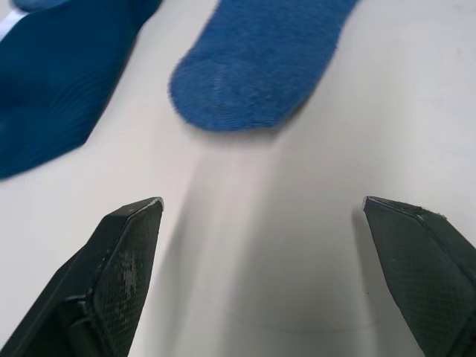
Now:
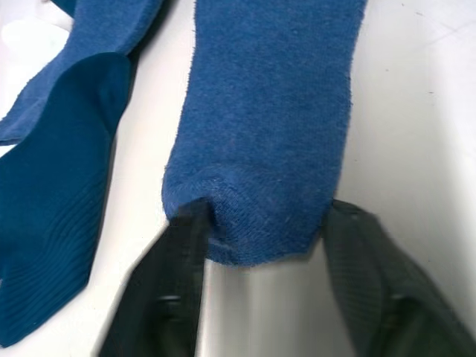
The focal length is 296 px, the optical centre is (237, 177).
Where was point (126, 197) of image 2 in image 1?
[137, 81]
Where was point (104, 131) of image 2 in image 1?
[130, 25]
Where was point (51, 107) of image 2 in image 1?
out of view
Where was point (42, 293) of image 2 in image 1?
[43, 140]
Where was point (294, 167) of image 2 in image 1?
[282, 72]
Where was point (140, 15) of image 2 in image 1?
out of view
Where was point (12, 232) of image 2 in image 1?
[29, 82]
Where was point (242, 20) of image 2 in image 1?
out of view
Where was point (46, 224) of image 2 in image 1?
[62, 83]
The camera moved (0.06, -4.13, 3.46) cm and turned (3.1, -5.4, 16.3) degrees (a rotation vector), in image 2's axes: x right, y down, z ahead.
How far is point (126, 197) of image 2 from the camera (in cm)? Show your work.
In image 1: (137, 81)
Lens distortion: small
Without the rotation = (137, 81) rotated by (-3.1, 5.4, -16.3) degrees = (148, 127)
Parallax in y = 127 - 197 = -70 px
Pixels from centre = 127 - 177 = -50 px
Depth = (focal length * move down - pixels from centre * move ahead) / parallax = (296 * (-4.13) - (-50) * 3.46) / (-70) = (-1222.48 - (-173)) / (-70) = -1049.48 / (-70) = 15.0 cm
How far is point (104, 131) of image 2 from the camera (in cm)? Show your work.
In image 1: (130, 25)
Lens distortion: small
Without the rotation = (130, 25) rotated by (-3.1, 5.4, -16.3) degrees = (129, 79)
Parallax in y = 79 - 131 = -52 px
Pixels from centre = 79 - 177 = -98 px
Depth = (focal length * move down - pixels from centre * move ahead) / parallax = (296 * (-4.13) - (-98) * 3.46) / (-52) = (-1222.48 - (-339.08)) / (-52) = -883.4 / (-52) = 17.0 cm
